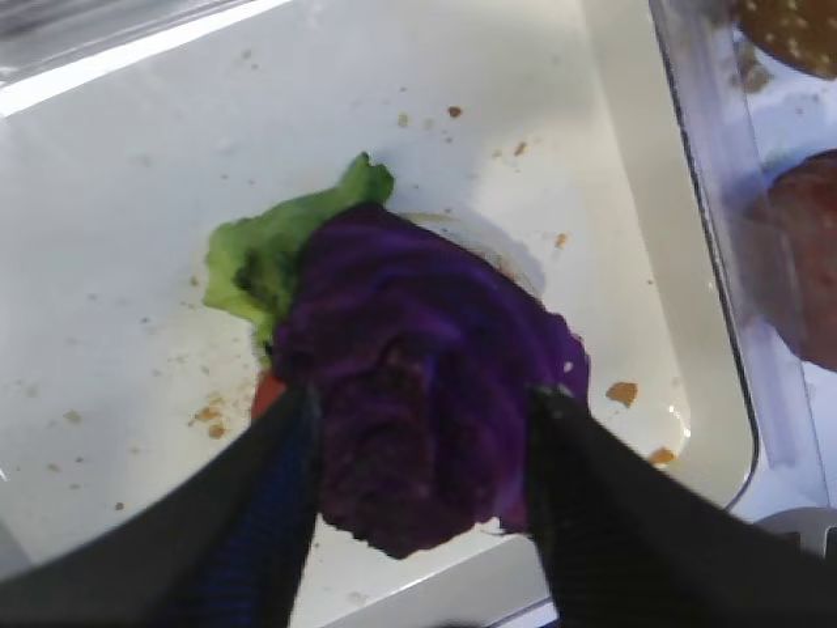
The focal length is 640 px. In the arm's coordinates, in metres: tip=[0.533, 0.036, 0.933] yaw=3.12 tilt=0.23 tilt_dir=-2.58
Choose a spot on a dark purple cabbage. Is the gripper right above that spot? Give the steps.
Dark purple cabbage: pixel (423, 347)
Spot straight below the gripper: (393, 363)
Offset right in the image ≈ 0.007 m
Offset up in the image ≈ 0.003 m
Image right, in the arm's axes = (cos(yaw), sin(yaw)) = (cos(3.12), sin(3.12)) = (-1.000, 0.022)
Image up, in the arm's axes = (-sin(yaw), cos(yaw)) = (-0.022, -1.000)
Move = offset right × image right + offset up × image up = 0.007 × (-1.000, 0.022) + 0.003 × (-0.022, -1.000) = (-0.007, -0.003) m
Goal = tip + move = (0.533, 0.036) + (-0.007, -0.003) = (0.526, 0.033) m
Distance to move = √((-0.007)² + (-0.003)²) = 0.008 m
Lined up (within 0.02 m)? 0.008 < 0.02, so yes
